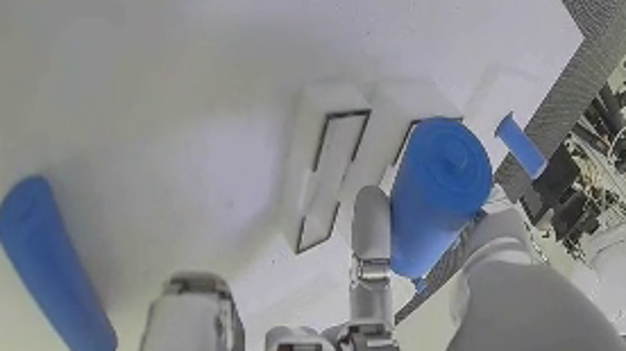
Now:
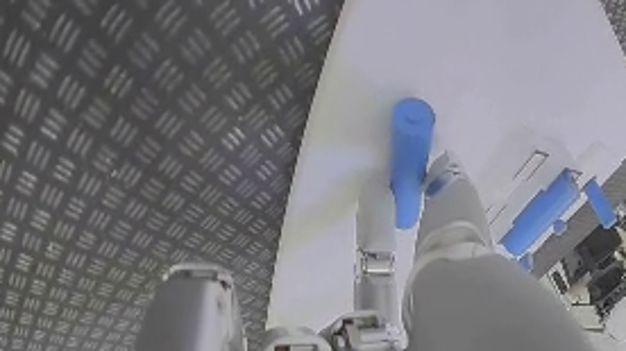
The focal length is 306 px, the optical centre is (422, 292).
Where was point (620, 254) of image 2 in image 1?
[579, 184]
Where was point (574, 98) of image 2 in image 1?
[410, 5]
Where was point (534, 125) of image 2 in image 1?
[337, 74]
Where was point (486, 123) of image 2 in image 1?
[213, 116]
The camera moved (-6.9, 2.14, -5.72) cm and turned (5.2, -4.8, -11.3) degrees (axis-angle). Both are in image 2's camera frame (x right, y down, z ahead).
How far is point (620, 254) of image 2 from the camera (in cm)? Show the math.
In image 1: (579, 184)
Lens distortion: too large to triangulate
Depth by eye: about 163.0 cm
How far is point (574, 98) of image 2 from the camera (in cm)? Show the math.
In image 1: (410, 5)
Lens distortion: too large to triangulate
Depth by eye: about 14.8 cm
